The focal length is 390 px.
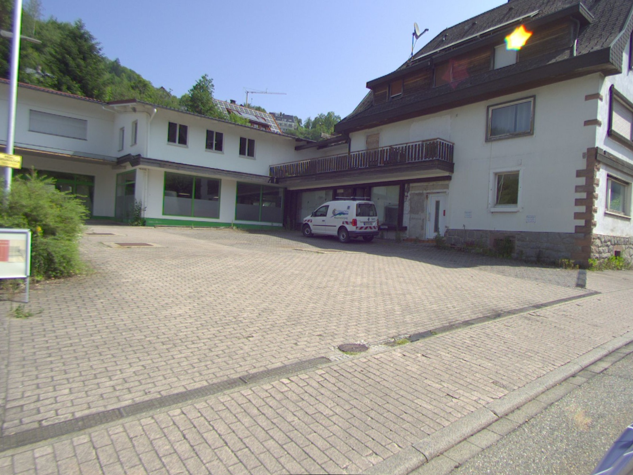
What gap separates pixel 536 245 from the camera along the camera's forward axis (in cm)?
1427

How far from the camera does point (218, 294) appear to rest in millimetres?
6494

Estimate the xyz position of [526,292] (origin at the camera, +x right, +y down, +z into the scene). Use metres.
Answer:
(4.67, 1.18, 8.62)

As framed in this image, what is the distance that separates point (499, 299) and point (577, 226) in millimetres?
7937

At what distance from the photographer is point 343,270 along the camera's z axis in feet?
30.7

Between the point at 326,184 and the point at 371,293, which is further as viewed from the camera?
the point at 326,184

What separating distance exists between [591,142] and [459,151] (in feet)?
16.5

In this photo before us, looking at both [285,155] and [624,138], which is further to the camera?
[285,155]

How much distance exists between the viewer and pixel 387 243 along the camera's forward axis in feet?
57.8

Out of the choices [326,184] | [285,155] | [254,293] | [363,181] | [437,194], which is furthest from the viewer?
[285,155]

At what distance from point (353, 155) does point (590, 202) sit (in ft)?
39.9

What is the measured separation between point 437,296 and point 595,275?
7.02 metres

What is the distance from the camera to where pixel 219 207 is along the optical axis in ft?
79.4

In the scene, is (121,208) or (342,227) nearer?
(342,227)

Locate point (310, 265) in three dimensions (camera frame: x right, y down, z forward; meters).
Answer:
(-0.15, 0.67, 9.80)

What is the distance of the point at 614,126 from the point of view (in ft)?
44.2

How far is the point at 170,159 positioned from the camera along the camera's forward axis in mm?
22382

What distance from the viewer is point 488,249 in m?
15.2

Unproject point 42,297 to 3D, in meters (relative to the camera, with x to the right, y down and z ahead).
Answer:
(-3.85, 0.81, 5.62)

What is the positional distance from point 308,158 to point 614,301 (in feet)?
72.3

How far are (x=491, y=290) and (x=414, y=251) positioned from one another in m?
6.42

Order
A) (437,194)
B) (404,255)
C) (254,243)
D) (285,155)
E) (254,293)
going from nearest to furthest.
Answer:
(254,293) → (404,255) → (254,243) → (437,194) → (285,155)

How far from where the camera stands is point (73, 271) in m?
7.01
